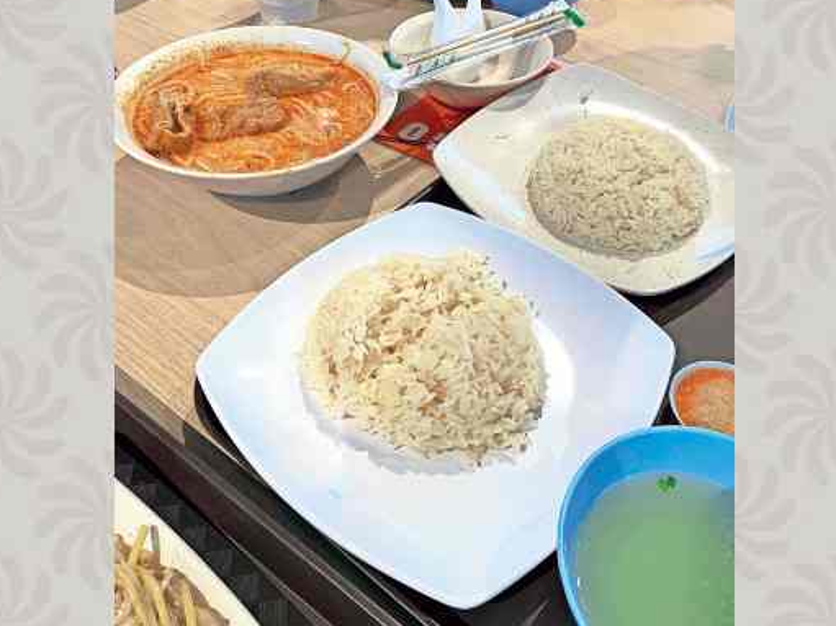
Range to the pair of chopsticks at <481, 44> in m? A rough figure will do. Format: JSON Answer: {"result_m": 0.76}
Range to the white square plate at <418, 499> in m? A rough figure will do. Format: JSON Answer: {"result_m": 0.52}
Range to the mound of white rice at <429, 355> in m? A rough figure will do. Format: JSON Answer: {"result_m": 0.58}
